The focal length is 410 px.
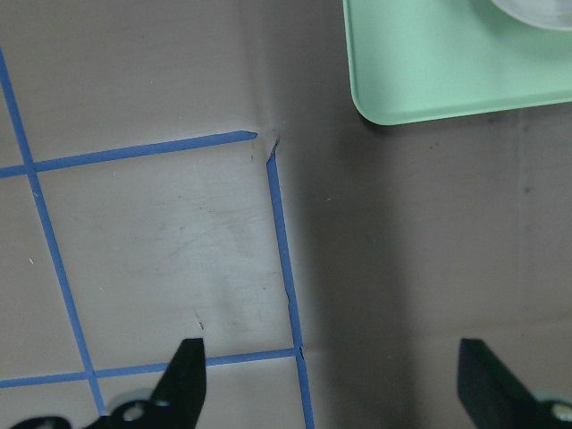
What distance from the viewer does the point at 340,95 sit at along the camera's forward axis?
1.303 ft

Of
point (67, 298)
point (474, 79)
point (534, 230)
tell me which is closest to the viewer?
point (474, 79)

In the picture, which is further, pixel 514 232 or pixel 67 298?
pixel 67 298

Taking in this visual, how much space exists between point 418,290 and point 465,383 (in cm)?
31.0

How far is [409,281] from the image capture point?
0.44 m

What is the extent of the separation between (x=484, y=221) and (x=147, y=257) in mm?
351

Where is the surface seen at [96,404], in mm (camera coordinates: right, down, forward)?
(-228, 224, 484)

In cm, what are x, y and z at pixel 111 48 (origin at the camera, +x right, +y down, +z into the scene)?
(-17.0, -15.7, 39.3)

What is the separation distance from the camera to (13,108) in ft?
1.34

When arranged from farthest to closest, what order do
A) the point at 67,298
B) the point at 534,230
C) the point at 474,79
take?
the point at 67,298
the point at 534,230
the point at 474,79

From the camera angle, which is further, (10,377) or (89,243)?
(10,377)

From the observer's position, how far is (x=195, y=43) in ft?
1.28

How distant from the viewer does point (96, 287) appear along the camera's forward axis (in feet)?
1.47

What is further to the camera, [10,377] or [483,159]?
[10,377]

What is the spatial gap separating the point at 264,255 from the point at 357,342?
0.466 feet

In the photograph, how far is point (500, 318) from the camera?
44.3cm

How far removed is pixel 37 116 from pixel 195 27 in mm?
181

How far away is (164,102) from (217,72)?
0.06 meters

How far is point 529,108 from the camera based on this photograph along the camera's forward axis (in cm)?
39.5

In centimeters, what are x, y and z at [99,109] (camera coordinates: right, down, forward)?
(-18.7, -10.3, 40.6)

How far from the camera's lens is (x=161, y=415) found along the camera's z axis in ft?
0.35

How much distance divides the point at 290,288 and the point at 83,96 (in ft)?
0.93

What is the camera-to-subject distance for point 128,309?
45.3 cm
